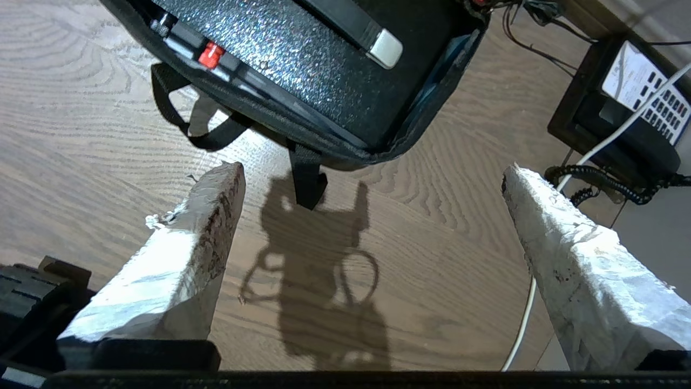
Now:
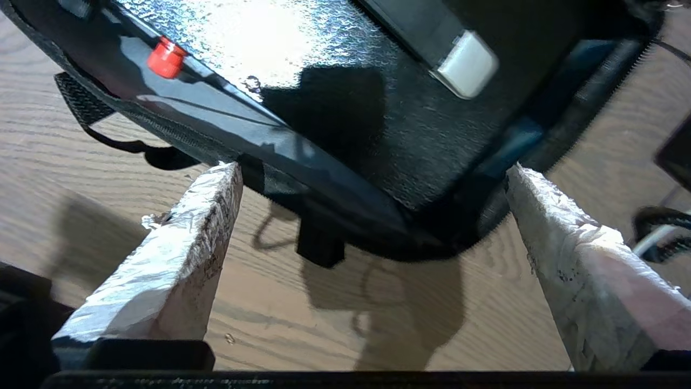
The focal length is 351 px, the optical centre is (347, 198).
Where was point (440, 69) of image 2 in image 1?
[371, 51]
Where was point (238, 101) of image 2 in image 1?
[255, 76]
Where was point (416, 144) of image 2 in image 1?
[363, 98]
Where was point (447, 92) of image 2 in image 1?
[377, 65]
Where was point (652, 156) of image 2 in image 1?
[546, 128]
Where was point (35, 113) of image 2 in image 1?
[96, 121]
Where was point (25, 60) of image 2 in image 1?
[92, 84]
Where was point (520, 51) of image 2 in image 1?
[416, 40]
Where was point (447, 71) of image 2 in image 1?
[375, 51]
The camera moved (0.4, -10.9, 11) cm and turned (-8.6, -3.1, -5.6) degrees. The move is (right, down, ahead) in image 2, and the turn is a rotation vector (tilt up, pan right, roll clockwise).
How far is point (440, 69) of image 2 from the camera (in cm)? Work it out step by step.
In image 1: (371, 51)
Lens distortion: small
With the camera's turn undone = (371, 51) rotated by (8.6, 3.1, 5.6) degrees = (411, -12)
Disparity in y = -12 − 69 = -81 px
Pixels from centre = -12 − 198 = -210 px
Depth = (focal length × move down − pixels from centre × move ahead) ÷ disparity = (351 × (-10.9) − (-210) × 11) ÷ (-81) = (-3825.9 − (-2310)) ÷ (-81) = -1515.9 ÷ (-81) = 18.7 cm
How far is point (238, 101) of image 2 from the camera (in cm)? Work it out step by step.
In image 1: (255, 76)
Lens distortion: small
With the camera's turn undone = (255, 76) rotated by (8.6, 3.1, 5.6) degrees = (285, 7)
Disparity in y = 7 − 101 = -94 px
Pixels from centre = 7 − 198 = -191 px
Depth = (focal length × move down − pixels from centre × move ahead) ÷ disparity = (351 × (-10.9) − (-191) × 11) ÷ (-94) = (-3825.9 − (-2101)) ÷ (-94) = -1724.9 ÷ (-94) = 18.4 cm
